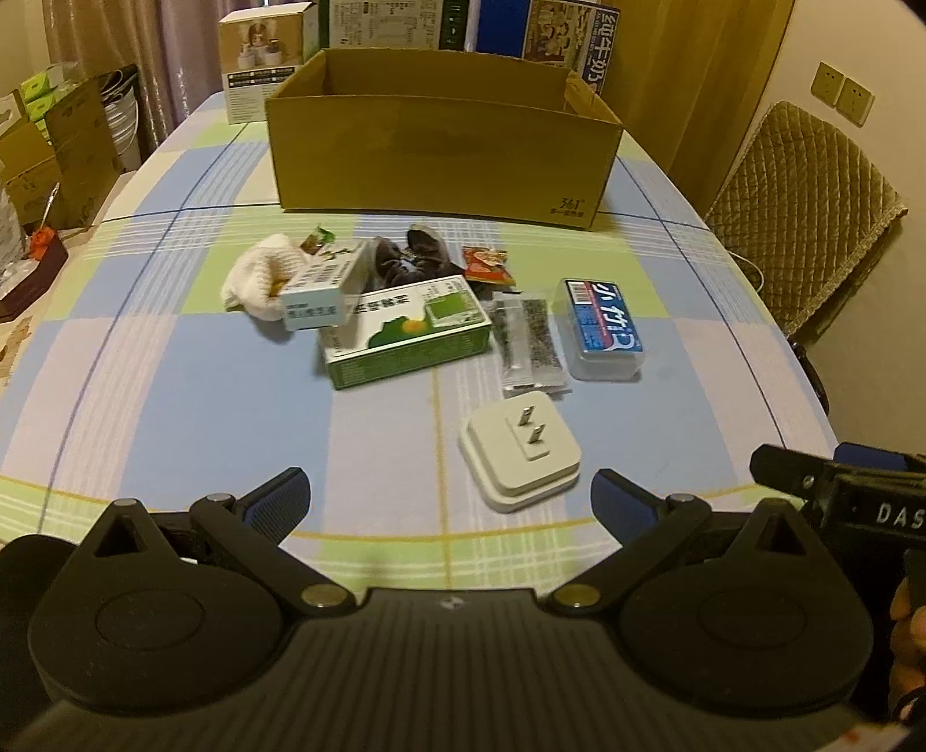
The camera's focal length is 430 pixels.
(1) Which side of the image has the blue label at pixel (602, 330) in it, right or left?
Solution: Right.
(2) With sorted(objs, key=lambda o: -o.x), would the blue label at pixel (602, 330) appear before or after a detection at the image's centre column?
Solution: Before.
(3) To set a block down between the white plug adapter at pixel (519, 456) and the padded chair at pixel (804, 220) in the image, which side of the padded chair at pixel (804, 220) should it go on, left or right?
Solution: Left.
